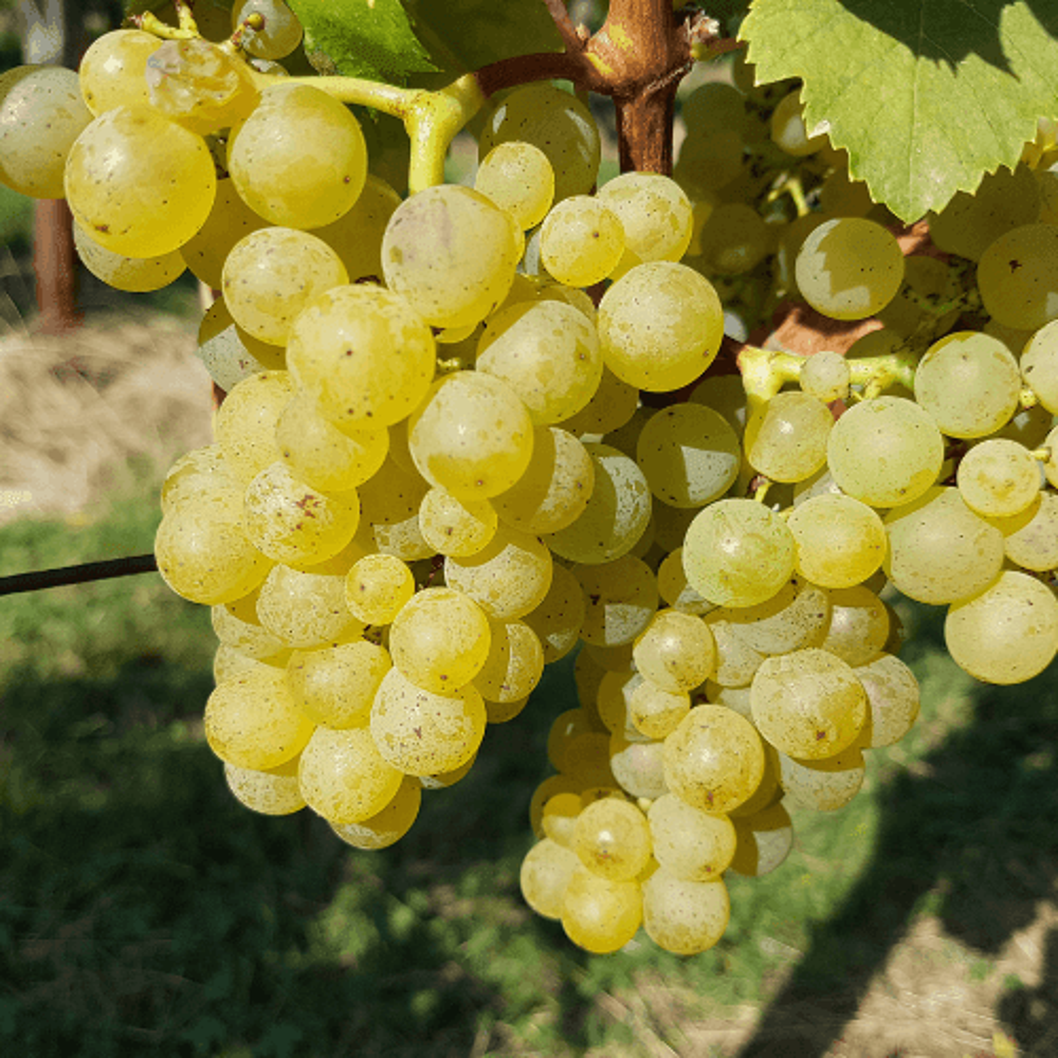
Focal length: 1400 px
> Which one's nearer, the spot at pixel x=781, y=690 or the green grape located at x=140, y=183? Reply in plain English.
That's the green grape located at x=140, y=183.
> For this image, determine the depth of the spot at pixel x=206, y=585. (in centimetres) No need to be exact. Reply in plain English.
16 cm from the camera.
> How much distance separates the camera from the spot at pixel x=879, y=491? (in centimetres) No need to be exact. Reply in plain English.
It's 16 cm away.
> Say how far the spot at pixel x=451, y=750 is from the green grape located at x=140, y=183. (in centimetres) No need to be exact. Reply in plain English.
They're about 7 cm apart.
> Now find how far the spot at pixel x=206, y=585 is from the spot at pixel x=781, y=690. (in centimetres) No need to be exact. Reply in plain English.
They're about 7 cm apart.
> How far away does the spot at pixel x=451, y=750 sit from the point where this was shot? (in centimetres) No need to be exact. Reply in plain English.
16 cm.
